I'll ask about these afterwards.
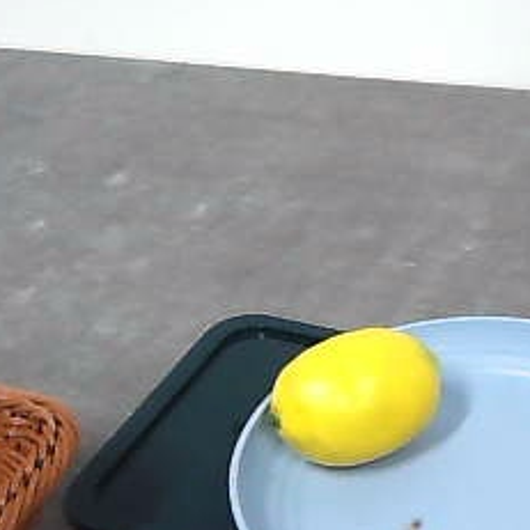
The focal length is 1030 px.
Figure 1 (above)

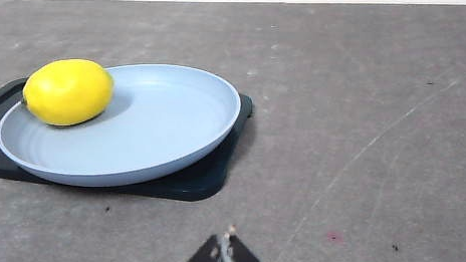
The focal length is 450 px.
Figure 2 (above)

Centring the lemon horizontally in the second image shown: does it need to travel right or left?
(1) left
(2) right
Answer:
2
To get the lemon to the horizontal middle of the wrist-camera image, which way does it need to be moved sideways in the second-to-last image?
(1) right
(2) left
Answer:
2
